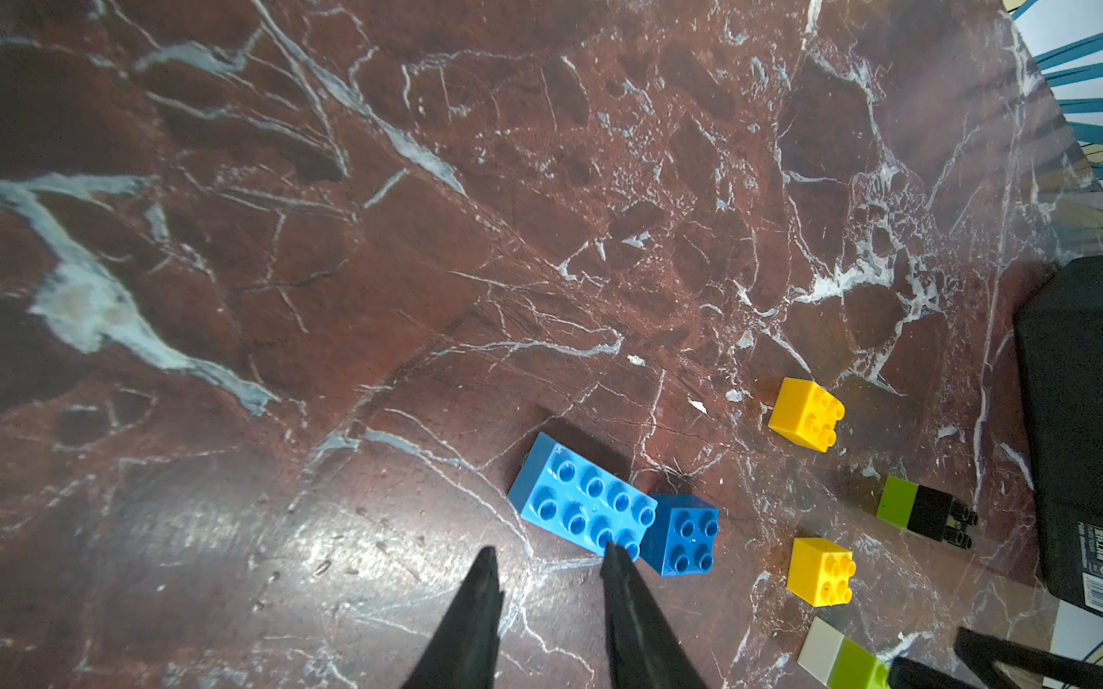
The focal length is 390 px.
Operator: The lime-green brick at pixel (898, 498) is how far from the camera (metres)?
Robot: That's 0.288 metres.
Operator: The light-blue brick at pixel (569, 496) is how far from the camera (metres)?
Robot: That's 0.165 metres.
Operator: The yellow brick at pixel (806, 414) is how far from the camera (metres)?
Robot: That's 0.227 metres.
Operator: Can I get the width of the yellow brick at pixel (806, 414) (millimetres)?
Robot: Best guess: 36 millimetres.
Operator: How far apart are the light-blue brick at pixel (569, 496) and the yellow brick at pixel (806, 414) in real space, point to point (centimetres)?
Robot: Straight line: 15.7 centimetres.
